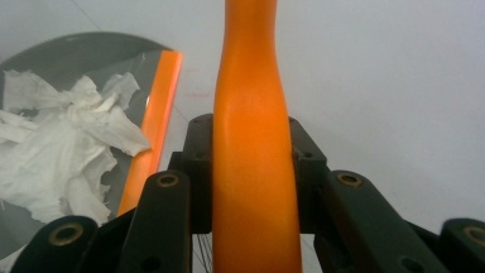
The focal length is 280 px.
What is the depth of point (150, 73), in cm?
21.6
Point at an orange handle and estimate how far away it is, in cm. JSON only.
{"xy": [257, 245], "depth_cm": 6.8}
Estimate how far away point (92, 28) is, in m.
0.264
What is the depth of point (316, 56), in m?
0.199
